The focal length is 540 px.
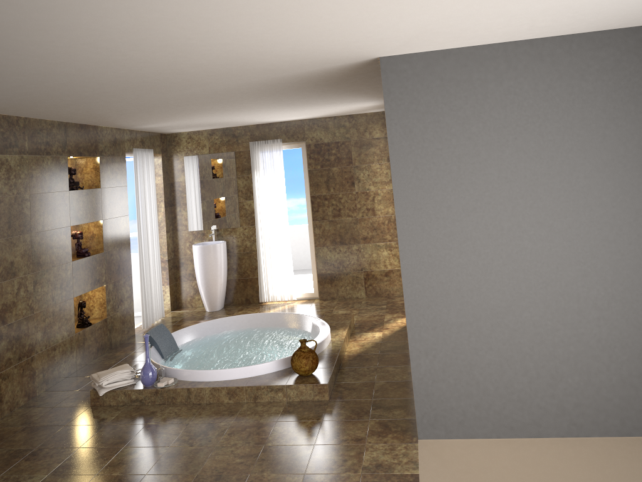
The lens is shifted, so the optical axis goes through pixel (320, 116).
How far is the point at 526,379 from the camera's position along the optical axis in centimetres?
340

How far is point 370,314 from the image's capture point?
651 centimetres

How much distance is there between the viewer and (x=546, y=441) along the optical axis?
10.9 feet

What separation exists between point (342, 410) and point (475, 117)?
2.36 m

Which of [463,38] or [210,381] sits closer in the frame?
[463,38]

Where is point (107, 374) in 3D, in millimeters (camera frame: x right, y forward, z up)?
(-1773, 4500, -2141)

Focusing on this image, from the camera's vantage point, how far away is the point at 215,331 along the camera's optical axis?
6000mm

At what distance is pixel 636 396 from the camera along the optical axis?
330 centimetres

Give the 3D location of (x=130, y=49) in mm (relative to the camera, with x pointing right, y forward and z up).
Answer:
(-1025, 2908, 359)

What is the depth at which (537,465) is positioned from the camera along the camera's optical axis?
3.07 meters

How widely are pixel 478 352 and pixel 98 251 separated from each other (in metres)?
4.38

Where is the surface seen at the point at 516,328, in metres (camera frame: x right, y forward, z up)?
(1.24, 3.44, -1.34)

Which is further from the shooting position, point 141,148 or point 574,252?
point 141,148

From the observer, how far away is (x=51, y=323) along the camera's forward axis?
5106mm

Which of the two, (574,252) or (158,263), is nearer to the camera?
(574,252)

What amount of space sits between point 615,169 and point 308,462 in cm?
264

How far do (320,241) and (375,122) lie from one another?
1823mm

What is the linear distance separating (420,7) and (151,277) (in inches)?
226

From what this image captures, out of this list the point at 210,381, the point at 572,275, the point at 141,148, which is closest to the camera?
the point at 572,275

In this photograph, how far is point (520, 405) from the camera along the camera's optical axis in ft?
11.1

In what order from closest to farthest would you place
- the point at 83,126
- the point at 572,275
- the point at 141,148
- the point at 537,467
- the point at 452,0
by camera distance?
the point at 452,0
the point at 537,467
the point at 572,275
the point at 83,126
the point at 141,148

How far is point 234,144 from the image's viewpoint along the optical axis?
7.80 m

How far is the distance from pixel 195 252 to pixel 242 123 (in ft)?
6.10
